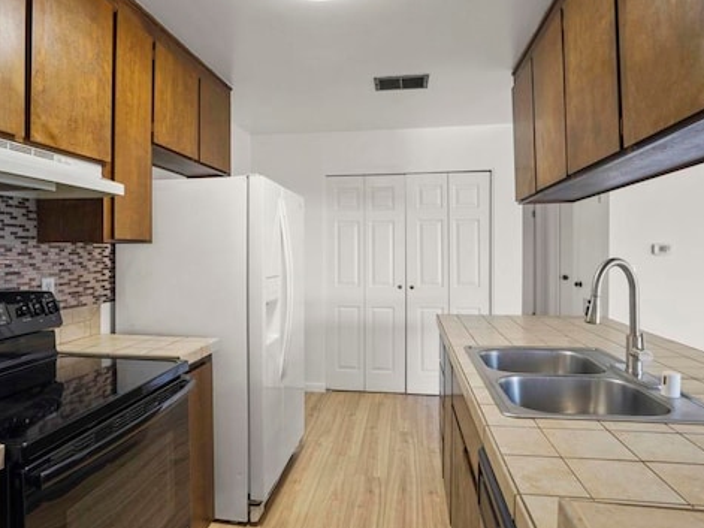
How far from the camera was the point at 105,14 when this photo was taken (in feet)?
5.48

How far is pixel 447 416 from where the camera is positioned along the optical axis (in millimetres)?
2113

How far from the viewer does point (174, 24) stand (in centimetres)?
204

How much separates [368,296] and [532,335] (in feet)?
6.74

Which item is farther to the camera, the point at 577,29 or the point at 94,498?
the point at 577,29

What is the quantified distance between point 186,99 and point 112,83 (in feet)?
1.96

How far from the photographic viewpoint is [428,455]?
289 cm

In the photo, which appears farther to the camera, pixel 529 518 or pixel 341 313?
pixel 341 313

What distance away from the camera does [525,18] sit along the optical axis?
2.07m

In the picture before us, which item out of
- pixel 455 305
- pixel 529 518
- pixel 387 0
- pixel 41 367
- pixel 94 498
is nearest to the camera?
pixel 529 518

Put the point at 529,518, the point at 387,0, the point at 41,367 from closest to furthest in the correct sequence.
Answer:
the point at 529,518
the point at 41,367
the point at 387,0

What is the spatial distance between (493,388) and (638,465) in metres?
0.48

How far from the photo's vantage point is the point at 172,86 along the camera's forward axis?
217cm

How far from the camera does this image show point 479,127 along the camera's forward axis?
389 centimetres

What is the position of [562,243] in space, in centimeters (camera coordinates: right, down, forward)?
(207, -21, 443)

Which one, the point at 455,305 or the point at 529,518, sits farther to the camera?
the point at 455,305

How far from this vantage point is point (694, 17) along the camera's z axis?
98cm

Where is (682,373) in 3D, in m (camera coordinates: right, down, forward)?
(1.07, 0.35, 1.49)

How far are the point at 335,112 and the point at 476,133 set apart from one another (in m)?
1.29

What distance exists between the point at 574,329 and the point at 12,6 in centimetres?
267

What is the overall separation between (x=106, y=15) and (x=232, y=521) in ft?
7.64

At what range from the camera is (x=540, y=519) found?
0.69m

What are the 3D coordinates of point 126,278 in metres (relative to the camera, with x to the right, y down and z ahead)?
(-1.14, 0.08, 2.16)
